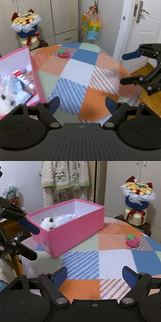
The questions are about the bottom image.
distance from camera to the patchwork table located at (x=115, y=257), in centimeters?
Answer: 37.4
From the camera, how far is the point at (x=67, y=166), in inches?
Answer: 40.0
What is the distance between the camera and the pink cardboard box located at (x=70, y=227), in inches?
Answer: 14.7
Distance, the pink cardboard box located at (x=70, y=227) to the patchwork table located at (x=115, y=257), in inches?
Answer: 7.3
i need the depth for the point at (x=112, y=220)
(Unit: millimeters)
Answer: 645
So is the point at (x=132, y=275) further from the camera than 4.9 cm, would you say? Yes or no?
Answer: yes
